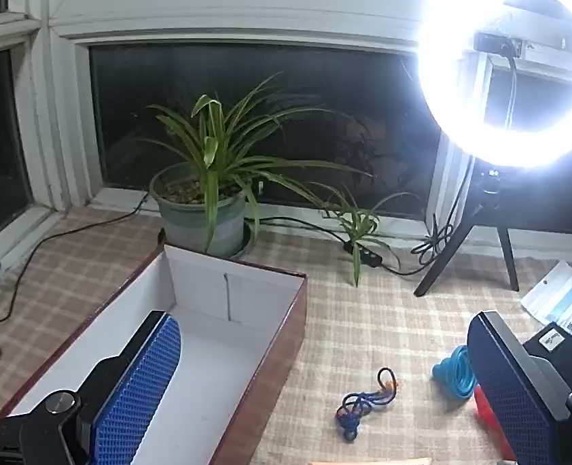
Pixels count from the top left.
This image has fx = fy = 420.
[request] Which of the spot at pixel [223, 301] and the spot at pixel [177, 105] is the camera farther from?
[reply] Looks like the spot at pixel [177, 105].
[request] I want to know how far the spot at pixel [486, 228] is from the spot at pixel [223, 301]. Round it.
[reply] ~49 centimetres
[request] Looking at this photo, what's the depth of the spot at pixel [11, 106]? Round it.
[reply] Looks like 62 centimetres.
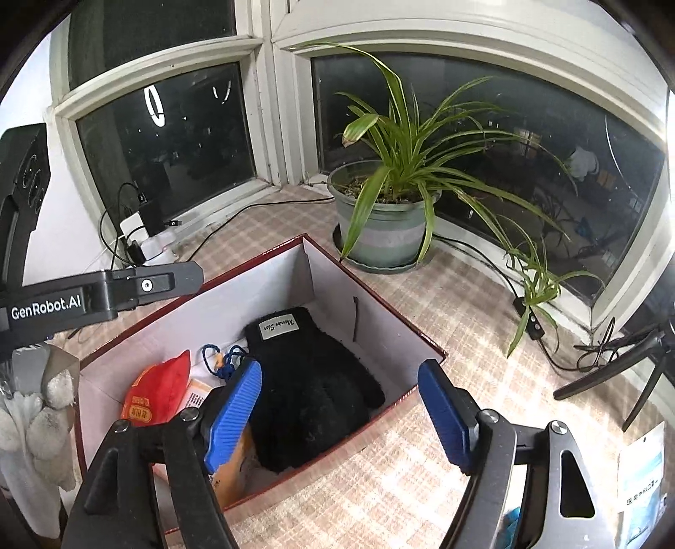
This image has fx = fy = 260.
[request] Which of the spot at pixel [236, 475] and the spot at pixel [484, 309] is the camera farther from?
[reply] Looks like the spot at pixel [484, 309].
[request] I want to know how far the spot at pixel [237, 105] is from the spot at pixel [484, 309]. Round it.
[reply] ~61 centimetres
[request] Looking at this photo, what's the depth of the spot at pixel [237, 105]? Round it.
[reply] Looks like 43 centimetres.
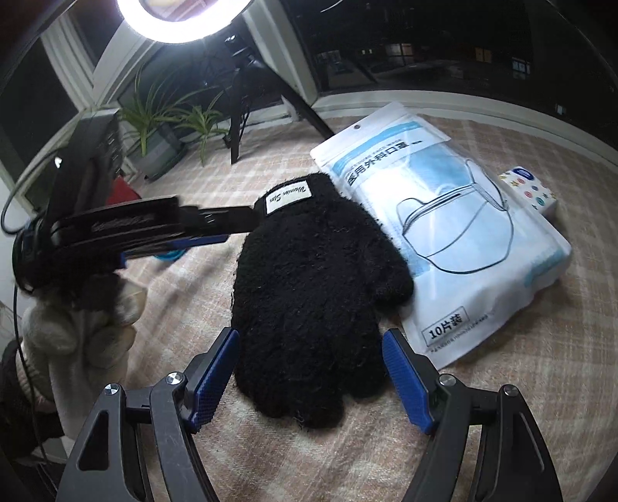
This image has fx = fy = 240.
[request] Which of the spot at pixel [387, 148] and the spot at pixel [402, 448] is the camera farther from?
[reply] Looks like the spot at pixel [387, 148].
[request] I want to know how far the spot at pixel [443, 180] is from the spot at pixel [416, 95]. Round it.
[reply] ~26 centimetres
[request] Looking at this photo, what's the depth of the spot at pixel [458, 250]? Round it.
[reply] Looks like 12 centimetres.
